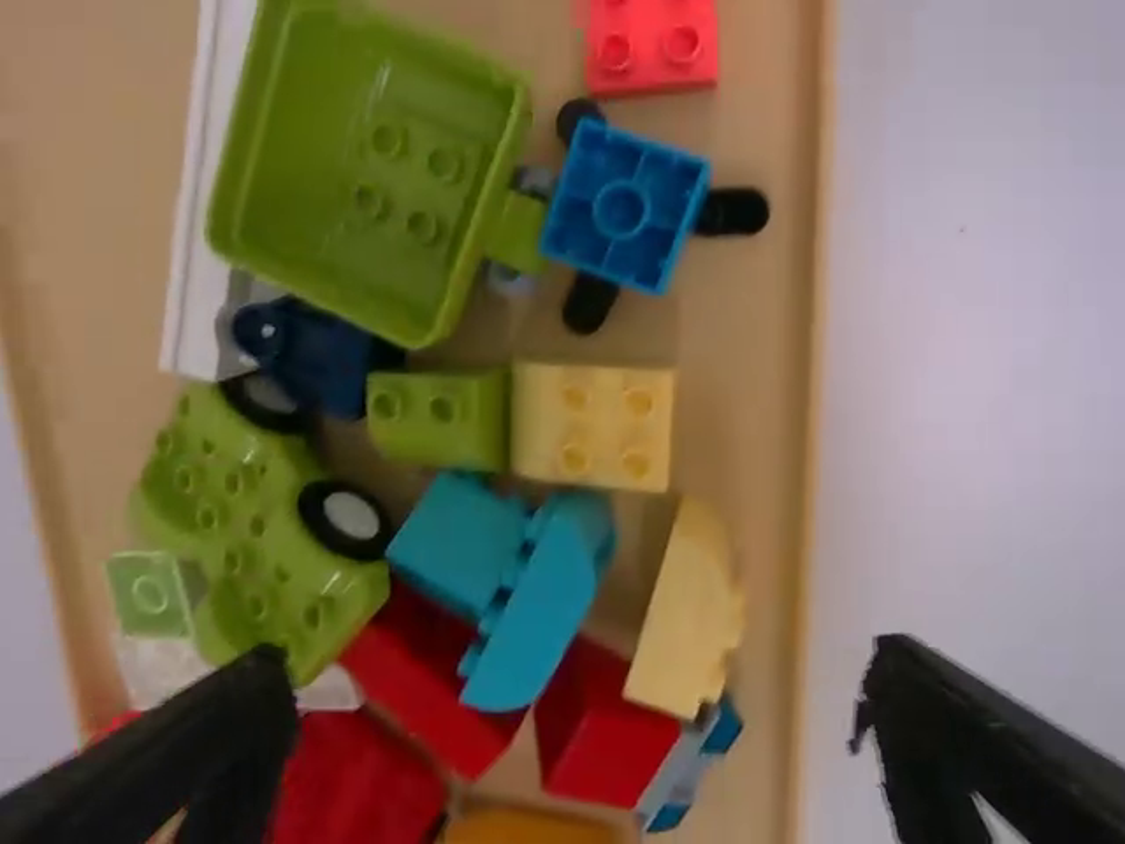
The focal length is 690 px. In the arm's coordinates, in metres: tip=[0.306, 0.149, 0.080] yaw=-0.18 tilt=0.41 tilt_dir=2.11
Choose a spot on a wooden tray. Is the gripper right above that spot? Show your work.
Wooden tray: pixel (795, 442)
Where the gripper would land: (676, 507)
Error right in the picture ≈ 0.031 m
Error up in the picture ≈ 0.016 m
Picture right, in the arm's axes = (cos(yaw), sin(yaw)) = (cos(-0.18), sin(-0.18)) = (0.984, -0.179)
Picture up, in the arm's axes = (-sin(yaw), cos(yaw)) = (0.179, 0.984)
Move = error right × picture right + error up × picture up = 0.031 × (0.984, -0.179) + 0.016 × (0.179, 0.984) = (0.033, 0.010) m
Target = tip + move = (0.306, 0.149) + (0.033, 0.010) = (0.339, 0.159) m
Distance to move = √(0.033² + 0.010²) = 0.034 m
Lined up (within 0.02 m)? 0.034 ≥ 0.02, so no
